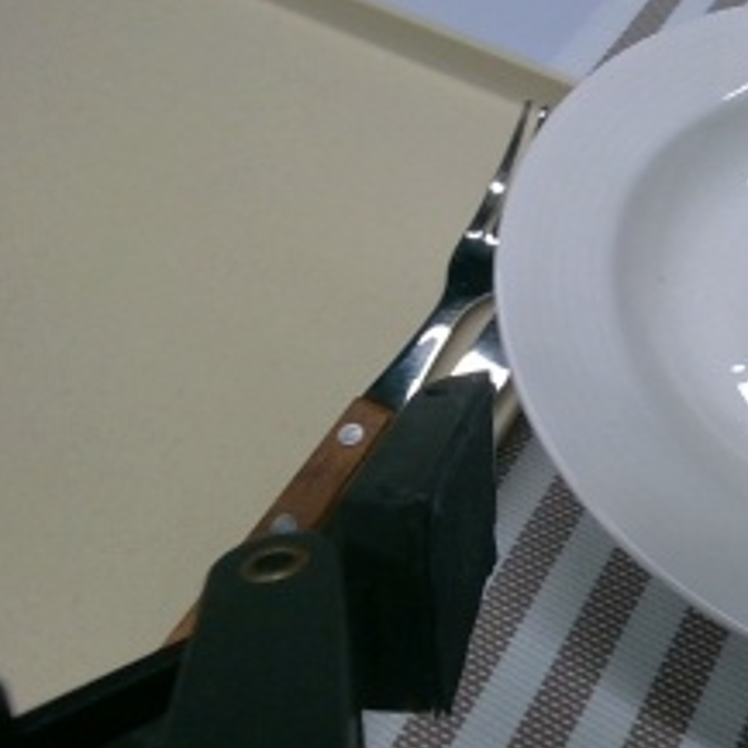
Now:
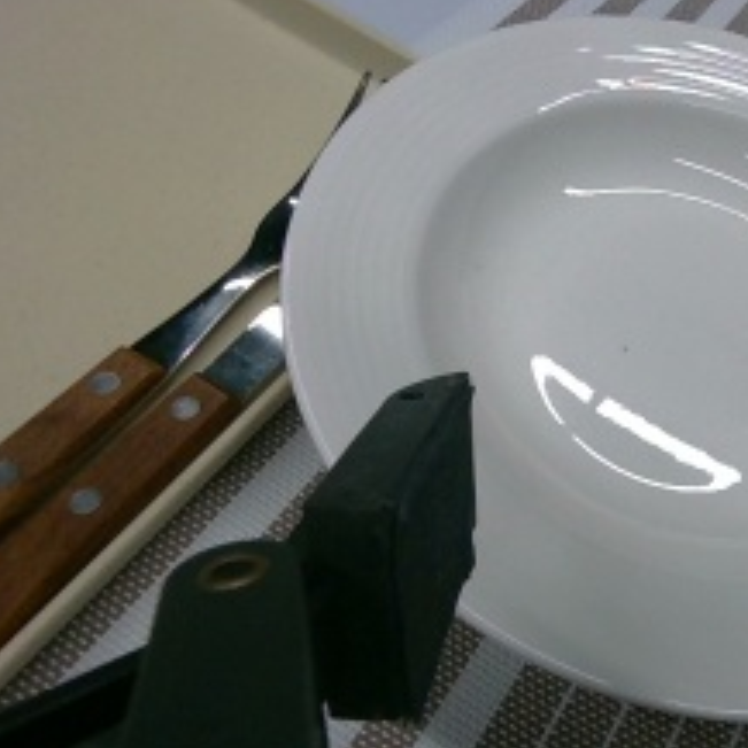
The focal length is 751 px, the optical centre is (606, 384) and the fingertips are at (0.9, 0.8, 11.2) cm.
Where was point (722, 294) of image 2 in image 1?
out of view
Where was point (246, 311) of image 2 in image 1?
[455, 349]
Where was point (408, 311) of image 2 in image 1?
[616, 330]
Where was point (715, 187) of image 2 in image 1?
out of view
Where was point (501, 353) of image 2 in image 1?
[700, 357]
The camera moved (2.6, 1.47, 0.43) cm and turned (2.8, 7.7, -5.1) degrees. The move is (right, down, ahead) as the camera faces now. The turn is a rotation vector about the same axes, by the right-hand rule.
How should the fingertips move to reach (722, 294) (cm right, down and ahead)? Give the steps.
Same point in image 1: out of view, so can't triangulate
Depth by eye ~ 22.7 cm
Right of the camera = (x - centre x) * depth / focal length = (722 - 606) * 22.7 / 751 = 3.5 cm
Down from the camera = (y - centre y) * depth / focal length = (294 - 384) * 22.7 / 751 = -2.7 cm
Offset = (right, down, depth) - fingertips = (3.5, -2.7, 22.7) - (0.9, 0.8, 11.2) = (2.6, -3.5, 11.5) cm
Between the fingers? no
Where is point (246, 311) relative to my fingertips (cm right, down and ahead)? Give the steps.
Same point in image 1: (455, 349)
Lens distortion: small
With the camera's turn undone = (455, 349) rotated by (-2.8, -7.7, 5.1) degrees = (349, 367)
Disparity in x = 349 - 246 = 103 px
Pixels from centre = 349 - 606 = -257 px
Depth = (focal length * move right - pixels from centre * move ahead) / disparity = (751 * 2.6 - (-257) * 0.43) / 103 = (1952.6 - (-110.51)) / 103 = 2063.11 / 103 = 20.0 cm
Right of the camera = (x - centre x) * depth / focal length = (246 - 606) * 20.0 / 751 = -9.6 cm
Down from the camera = (y - centre y) * depth / focal length = (311 - 384) * 20.0 / 751 = -1.9 cm
Offset = (right, down, depth) - fingertips = (-9.6, -1.9, 20.0) - (0.9, 0.8, 11.2) = (-10.5, -2.7, 8.8) cm
Between the fingers? no
